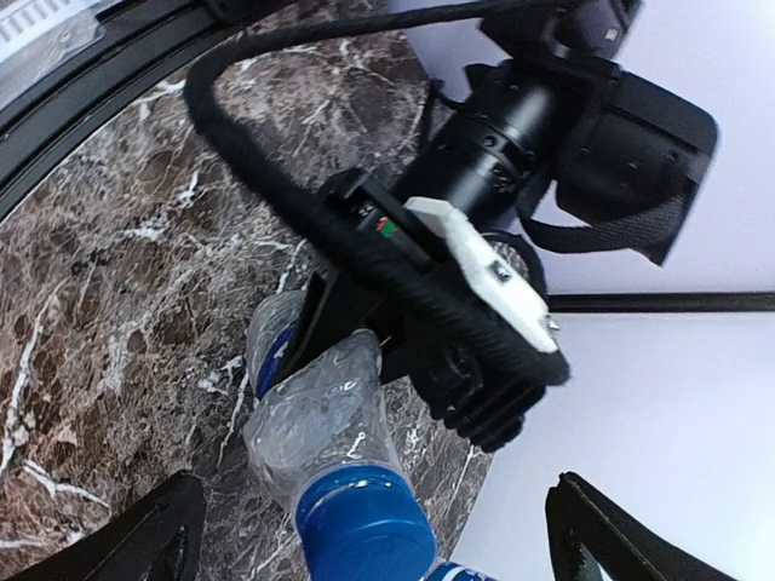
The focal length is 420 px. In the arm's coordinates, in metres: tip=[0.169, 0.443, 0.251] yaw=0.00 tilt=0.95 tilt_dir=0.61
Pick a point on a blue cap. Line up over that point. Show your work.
Blue cap: at (361, 523)
Spot straight below the gripper: (377, 502)
Error right in the picture ≈ -0.014 m
Error up in the picture ≈ 0.003 m
Picture right, in the arm's axes = (cos(yaw), sin(yaw)) = (cos(0.00), sin(0.00)) = (1.000, 0.000)
Picture up, in the arm's axes = (-sin(yaw), cos(yaw)) = (0.000, 1.000)
Move = error right × picture right + error up × picture up = -0.014 × (1.000, 0.000) + 0.003 × (0.000, 1.000) = (-0.014, 0.003) m
Target = tip + move = (0.169, 0.443) + (-0.014, 0.003) = (0.155, 0.446) m
Length of the move = √((-0.014)² + 0.003²) = 0.014 m
Lined up before moving (within 0.02 m)? 0.014 < 0.02, so yes
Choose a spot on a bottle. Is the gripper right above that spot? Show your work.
Bottle: at (337, 390)
Spot straight below the gripper: (377, 502)
Error right in the picture ≈ 0.024 m, after correcting for the viewing angle (in raw pixels, the point is left of the landing spot)
Error up in the picture ≈ 0.021 m
Picture right, in the arm's axes = (cos(yaw), sin(yaw)) = (cos(0.00), sin(0.00)) = (1.000, 0.000)
Picture up, in the arm's axes = (-sin(yaw), cos(yaw)) = (0.000, 1.000)
Move = error right × picture right + error up × picture up = 0.024 × (1.000, 0.000) + 0.021 × (0.000, 1.000) = (0.024, 0.021) m
Target = tip + move = (0.169, 0.443) + (0.024, 0.021) = (0.193, 0.464) m
Length of the move = √(0.024² + 0.021²) = 0.032 m
Lined up (within 0.02 m)? 0.032 ≥ 0.02, so no
